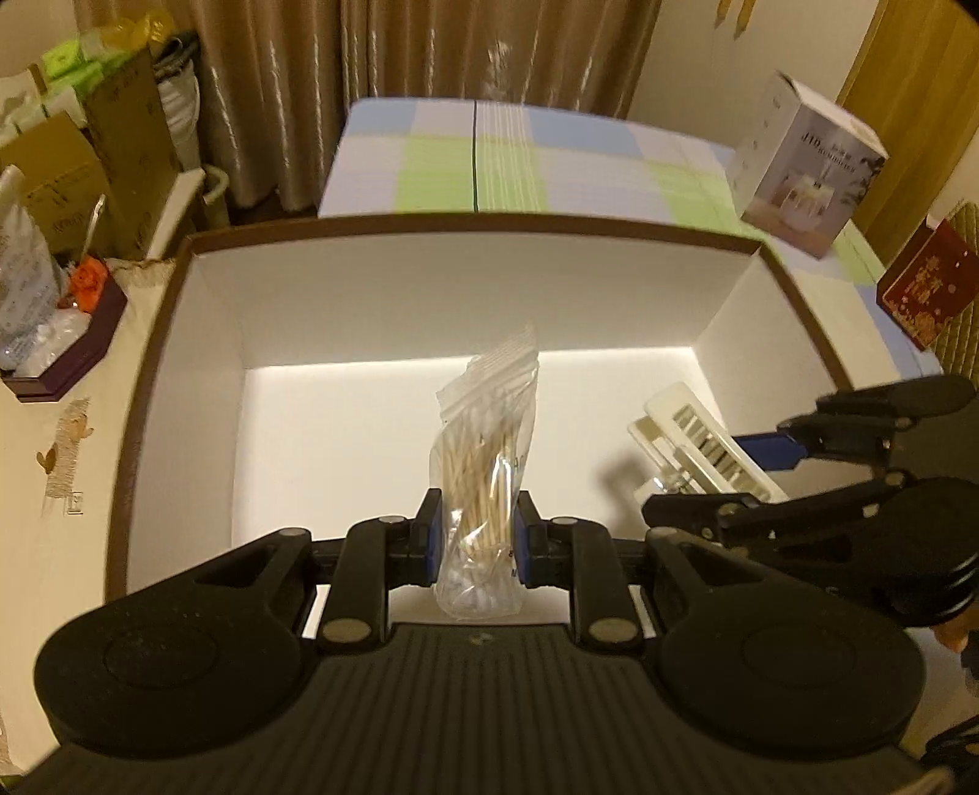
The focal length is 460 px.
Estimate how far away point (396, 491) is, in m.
0.254
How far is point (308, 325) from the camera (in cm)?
25.5
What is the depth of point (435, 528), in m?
0.114
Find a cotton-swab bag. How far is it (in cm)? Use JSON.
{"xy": [484, 477], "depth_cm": 13.6}
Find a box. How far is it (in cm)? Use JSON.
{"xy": [465, 224], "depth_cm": 21.6}
